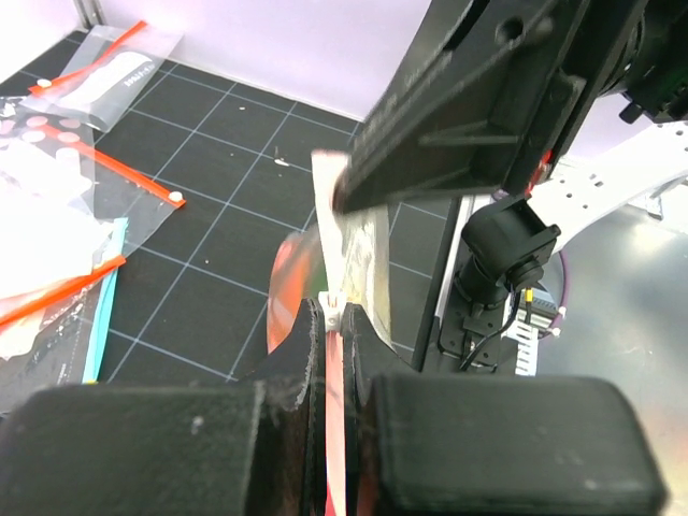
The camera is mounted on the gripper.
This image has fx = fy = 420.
**I'd like to know which is nearer the camera: pixel (x=159, y=284) or pixel (x=431, y=189).
[A] pixel (x=431, y=189)
[B] pixel (x=159, y=284)**
A

**Let me know the depth of pixel (x=20, y=62).
[A] 65.8cm
[B] 32.8cm
[C] 132.1cm
[D] 265.2cm**
A

**Find the depth of pixel (x=94, y=249).
[A] 9.6cm
[B] 48.8cm
[C] 16.4cm
[D] 28.3cm**
B

**Looking at this photo, what's the depth of pixel (x=202, y=266)?
[A] 133.9cm
[B] 218.1cm
[C] 50.5cm
[D] 82.2cm**
C

**Give the depth of pixel (x=65, y=402) relative to the camera.
[A] 3.3cm
[B] 5.7cm**
A

